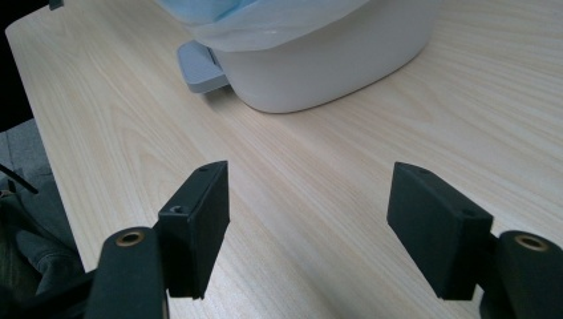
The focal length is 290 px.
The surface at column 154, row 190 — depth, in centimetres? roughly 21.2 centimetres
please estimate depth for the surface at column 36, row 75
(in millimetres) roughly 346 millimetres
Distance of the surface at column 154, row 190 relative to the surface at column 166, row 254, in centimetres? roughly 15.6 centimetres
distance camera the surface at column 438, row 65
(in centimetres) roughly 22.6 centimetres
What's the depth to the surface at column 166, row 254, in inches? roughly 2.7 inches
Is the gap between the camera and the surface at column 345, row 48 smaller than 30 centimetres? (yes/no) yes
